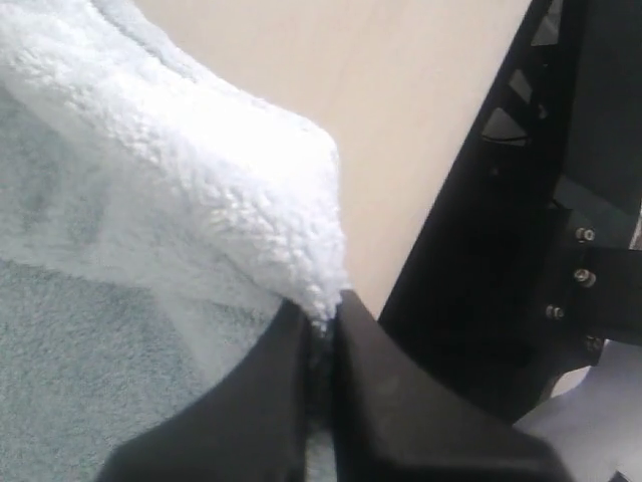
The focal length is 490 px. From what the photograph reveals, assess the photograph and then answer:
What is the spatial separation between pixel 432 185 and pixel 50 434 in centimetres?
18.9

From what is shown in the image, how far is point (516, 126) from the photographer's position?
16.70 inches

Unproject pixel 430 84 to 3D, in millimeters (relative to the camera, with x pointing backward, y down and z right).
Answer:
(-242, -65, 55)

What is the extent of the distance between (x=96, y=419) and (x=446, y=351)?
0.176m

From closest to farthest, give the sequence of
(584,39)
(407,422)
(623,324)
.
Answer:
(407,422)
(623,324)
(584,39)

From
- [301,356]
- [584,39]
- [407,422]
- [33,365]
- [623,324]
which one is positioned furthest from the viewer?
[584,39]

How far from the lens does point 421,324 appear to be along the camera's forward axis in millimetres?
263

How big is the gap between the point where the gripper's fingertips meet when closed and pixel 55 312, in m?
0.098

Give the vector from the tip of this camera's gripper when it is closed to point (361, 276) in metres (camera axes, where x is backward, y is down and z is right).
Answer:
(-0.108, -0.005, 0.018)

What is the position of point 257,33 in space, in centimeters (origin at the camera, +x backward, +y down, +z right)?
(-19.6, -7.3, -2.4)

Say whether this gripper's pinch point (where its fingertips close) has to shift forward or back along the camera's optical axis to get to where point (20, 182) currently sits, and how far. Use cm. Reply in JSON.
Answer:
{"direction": "forward", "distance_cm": 2.8}

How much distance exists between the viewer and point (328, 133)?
216mm

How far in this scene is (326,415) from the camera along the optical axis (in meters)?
0.114

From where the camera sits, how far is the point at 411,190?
0.786 feet

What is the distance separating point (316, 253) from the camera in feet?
0.384

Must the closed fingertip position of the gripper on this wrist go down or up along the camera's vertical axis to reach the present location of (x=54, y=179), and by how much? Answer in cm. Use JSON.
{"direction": "up", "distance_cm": 4.4}

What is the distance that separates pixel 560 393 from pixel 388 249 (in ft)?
0.453

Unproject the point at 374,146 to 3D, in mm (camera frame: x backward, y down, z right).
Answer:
(-228, -34, 26)

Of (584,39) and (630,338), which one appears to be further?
(584,39)

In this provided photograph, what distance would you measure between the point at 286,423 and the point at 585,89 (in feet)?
1.190

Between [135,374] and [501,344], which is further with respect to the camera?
[501,344]

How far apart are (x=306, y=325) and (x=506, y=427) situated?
0.044m

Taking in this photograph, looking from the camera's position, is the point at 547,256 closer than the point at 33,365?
No

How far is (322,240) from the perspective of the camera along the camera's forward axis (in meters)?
0.121

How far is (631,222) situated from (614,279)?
0.224m

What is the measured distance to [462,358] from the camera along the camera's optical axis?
0.273 metres

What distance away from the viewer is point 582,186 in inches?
15.38
